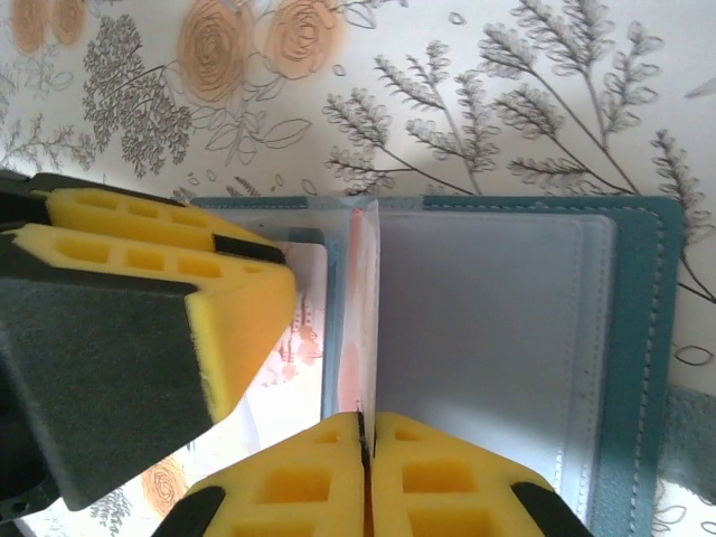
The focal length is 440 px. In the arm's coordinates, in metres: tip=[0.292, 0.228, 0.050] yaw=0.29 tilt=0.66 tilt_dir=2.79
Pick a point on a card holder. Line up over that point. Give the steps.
Card holder: pixel (638, 370)
Where the gripper would land: (435, 383)
Offset right in the image: about 0.050 m
Offset up in the image: about 0.010 m
Image right, in the arm's axes = (cos(yaw), sin(yaw)) = (cos(0.29), sin(0.29)) = (0.958, 0.286)
Image up, in the arm's axes = (-sin(yaw), cos(yaw)) = (-0.286, 0.958)
Move = offset right * image right + offset up * image up = 0.050 * (0.958, 0.286) + 0.010 * (-0.286, 0.958) = (0.045, 0.024) m
Target = tip + move = (0.292, 0.228) + (0.045, 0.024) = (0.337, 0.252) m
Length of the move = sqrt(0.045^2 + 0.024^2) = 0.051 m
Already lined up (within 0.02 m)? 0.051 >= 0.02, so no
